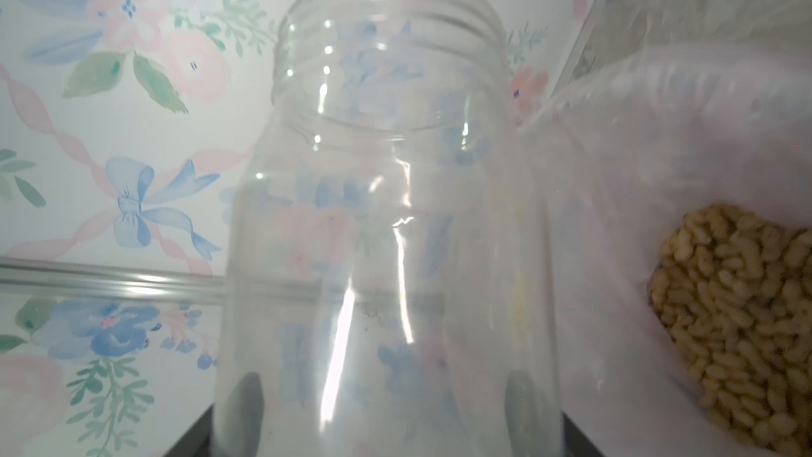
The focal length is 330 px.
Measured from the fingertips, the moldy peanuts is 16.7 in away.
